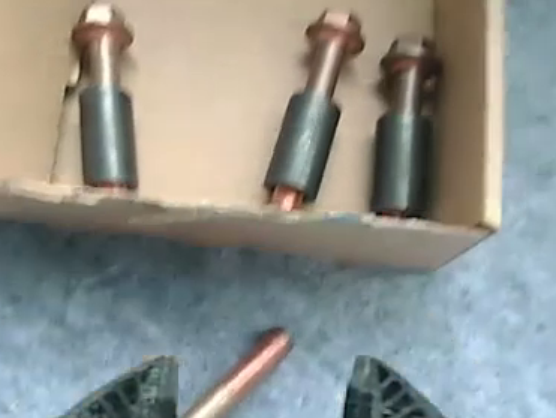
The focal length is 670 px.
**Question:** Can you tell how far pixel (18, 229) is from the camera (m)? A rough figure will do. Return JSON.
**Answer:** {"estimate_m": 0.22}

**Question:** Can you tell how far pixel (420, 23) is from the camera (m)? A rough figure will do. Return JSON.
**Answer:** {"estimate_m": 0.25}

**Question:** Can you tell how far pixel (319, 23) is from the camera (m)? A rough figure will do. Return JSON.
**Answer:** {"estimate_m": 0.23}

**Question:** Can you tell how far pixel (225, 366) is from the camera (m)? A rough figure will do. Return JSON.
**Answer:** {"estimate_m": 0.21}

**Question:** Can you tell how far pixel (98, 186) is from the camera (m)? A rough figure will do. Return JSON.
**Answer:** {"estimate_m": 0.21}

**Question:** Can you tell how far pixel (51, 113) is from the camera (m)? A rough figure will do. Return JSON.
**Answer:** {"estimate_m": 0.22}

